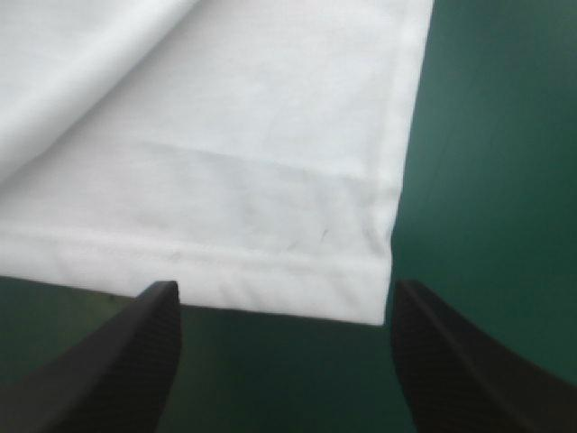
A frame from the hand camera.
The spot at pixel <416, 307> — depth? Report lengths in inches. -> Approximately 3.9 in
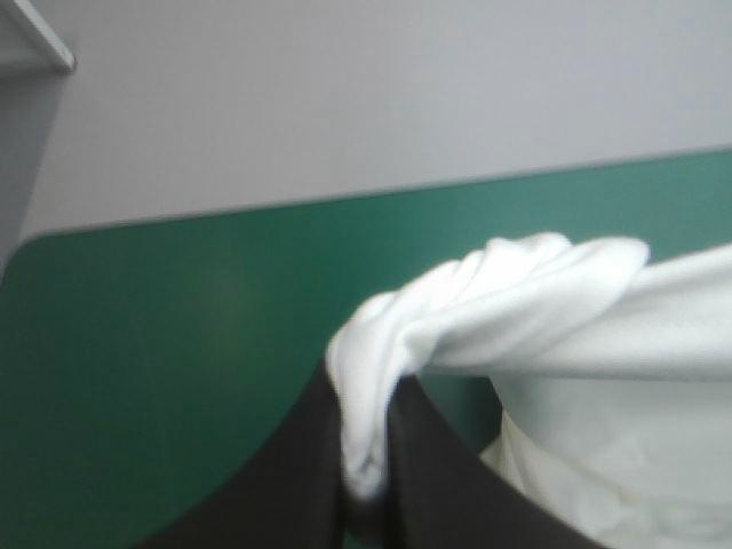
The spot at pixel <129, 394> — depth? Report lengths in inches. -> Approximately 17.0 in
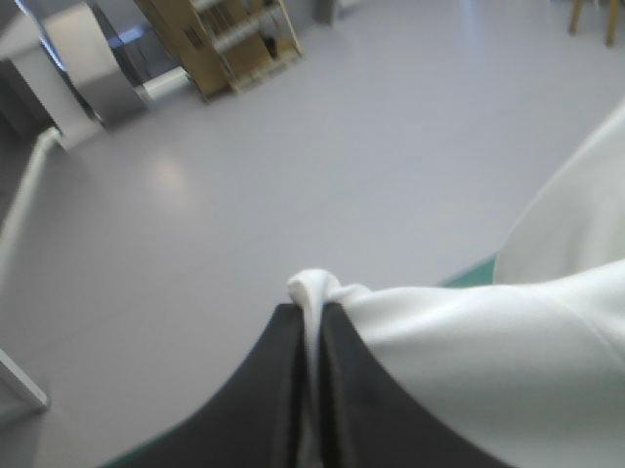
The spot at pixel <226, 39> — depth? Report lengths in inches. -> Approximately 196.0 in
